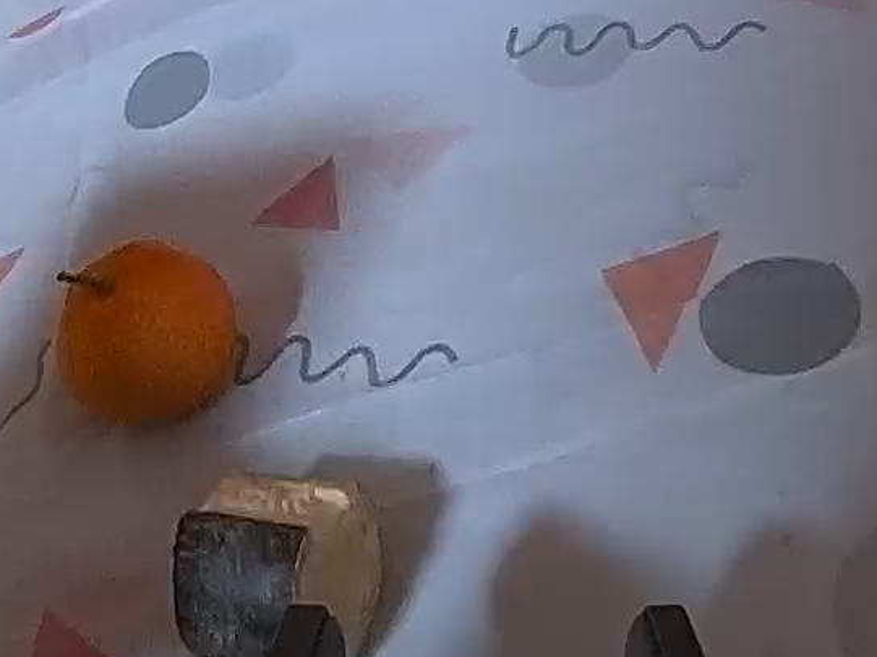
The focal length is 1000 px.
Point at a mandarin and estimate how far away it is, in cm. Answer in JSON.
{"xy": [149, 328], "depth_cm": 19.1}
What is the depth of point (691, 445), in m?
0.17
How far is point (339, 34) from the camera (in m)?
0.28
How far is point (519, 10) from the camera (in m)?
0.27
